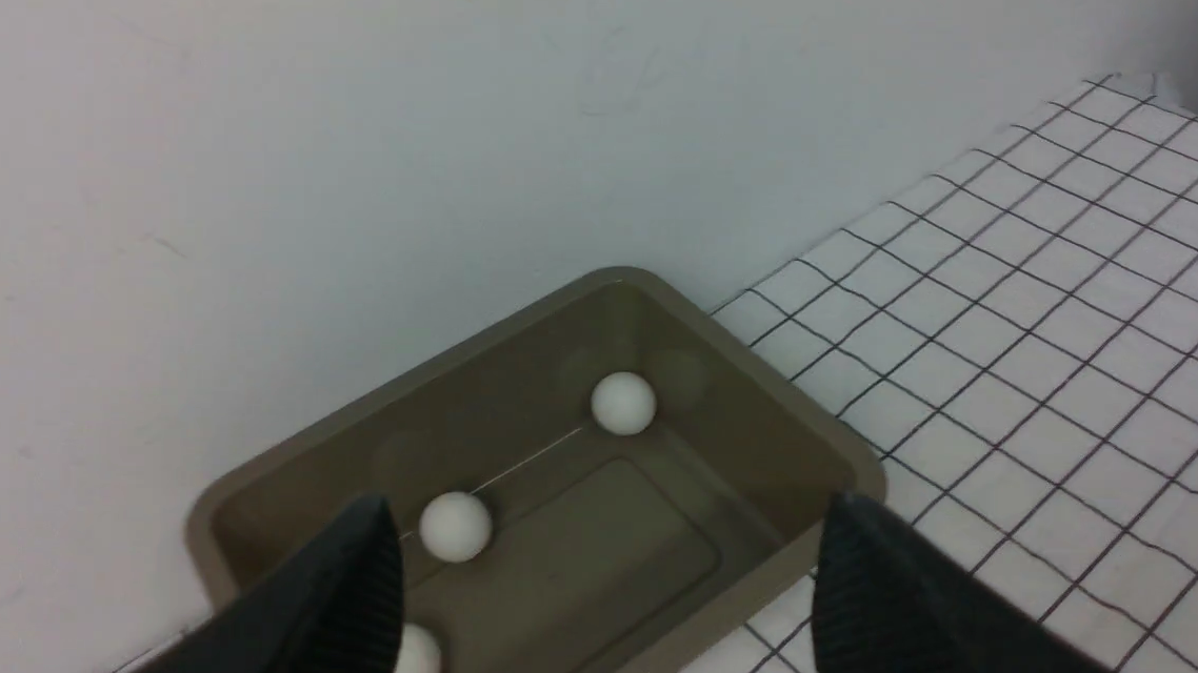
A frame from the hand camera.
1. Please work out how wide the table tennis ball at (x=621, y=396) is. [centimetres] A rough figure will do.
4
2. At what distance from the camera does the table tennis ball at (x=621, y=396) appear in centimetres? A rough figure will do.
59
